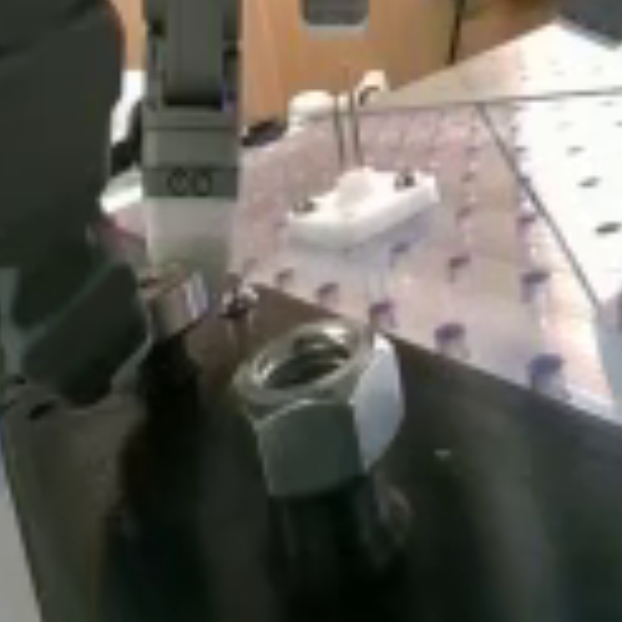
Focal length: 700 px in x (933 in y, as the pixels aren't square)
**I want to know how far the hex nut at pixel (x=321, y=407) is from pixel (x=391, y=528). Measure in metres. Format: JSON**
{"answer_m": 0.016}

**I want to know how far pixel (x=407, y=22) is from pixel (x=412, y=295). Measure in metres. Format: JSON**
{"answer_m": 3.201}

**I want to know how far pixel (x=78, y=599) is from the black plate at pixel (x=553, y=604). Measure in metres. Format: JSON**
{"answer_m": 0.059}

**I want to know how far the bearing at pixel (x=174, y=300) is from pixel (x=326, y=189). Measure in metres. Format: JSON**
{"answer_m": 0.158}

